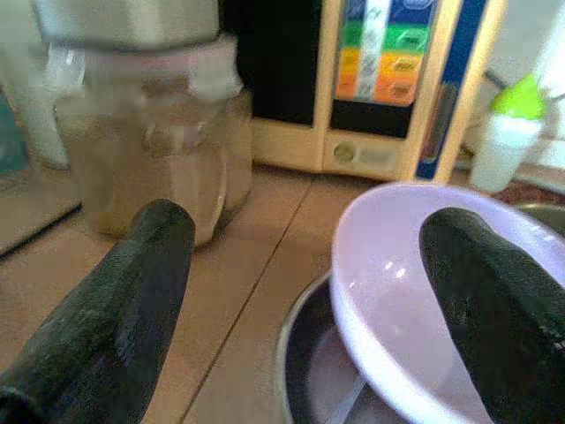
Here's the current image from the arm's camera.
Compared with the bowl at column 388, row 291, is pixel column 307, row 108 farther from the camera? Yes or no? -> yes
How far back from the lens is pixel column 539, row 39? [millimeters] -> Close to 386 millimeters.
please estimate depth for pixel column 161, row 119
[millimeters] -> I'd say 221 millimeters.
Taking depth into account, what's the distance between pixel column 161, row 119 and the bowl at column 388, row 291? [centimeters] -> 17.4 centimeters or so.
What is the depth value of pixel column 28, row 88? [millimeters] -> Approximately 343 millimeters.
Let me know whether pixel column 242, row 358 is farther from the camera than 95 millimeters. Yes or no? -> yes
